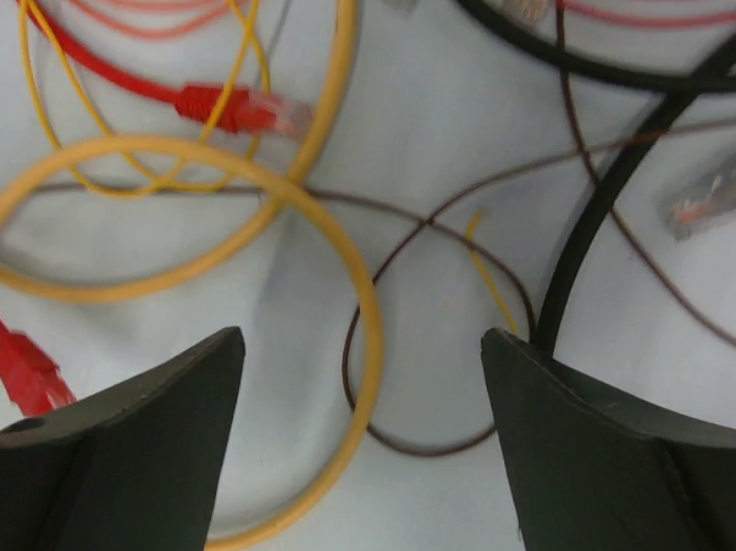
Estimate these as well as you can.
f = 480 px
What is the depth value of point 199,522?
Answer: 4.3 in.
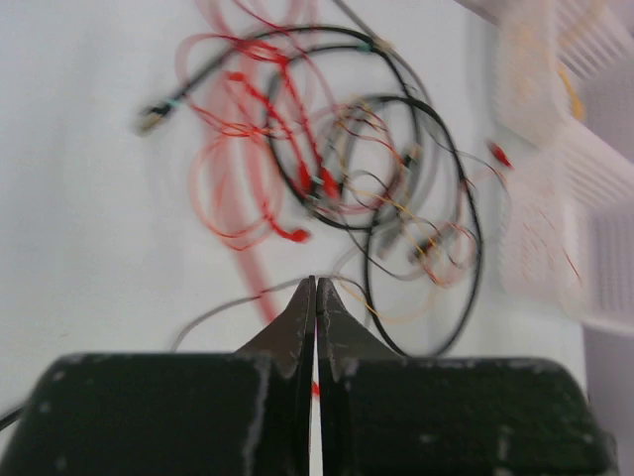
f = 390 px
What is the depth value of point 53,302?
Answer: 11.3 in.
